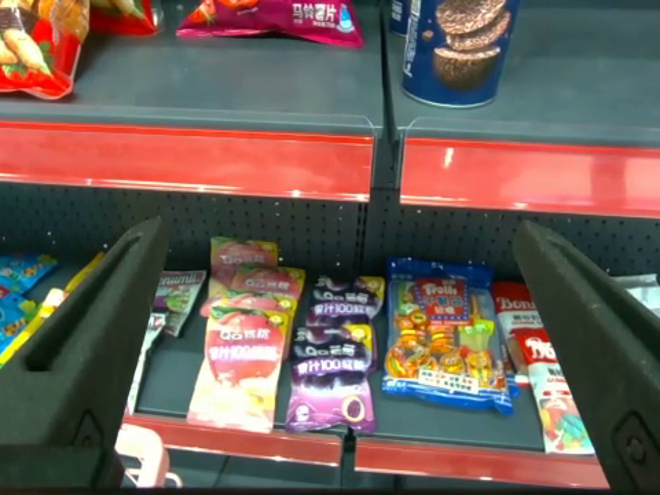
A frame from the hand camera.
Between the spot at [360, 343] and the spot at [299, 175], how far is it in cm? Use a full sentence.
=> The distance separating the spot at [299, 175] and the spot at [360, 343] is roughly 40.8 cm.
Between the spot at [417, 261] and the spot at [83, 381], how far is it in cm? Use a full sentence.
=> The distance separating the spot at [83, 381] and the spot at [417, 261] is roughly 67.1 cm.
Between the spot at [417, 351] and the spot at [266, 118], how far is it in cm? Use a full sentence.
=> The distance separating the spot at [266, 118] and the spot at [417, 351] is roughly 42.7 cm.
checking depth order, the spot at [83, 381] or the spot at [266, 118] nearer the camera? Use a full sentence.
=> Between the spot at [266, 118] and the spot at [83, 381], the nearer to the camera turns out to be the spot at [83, 381].
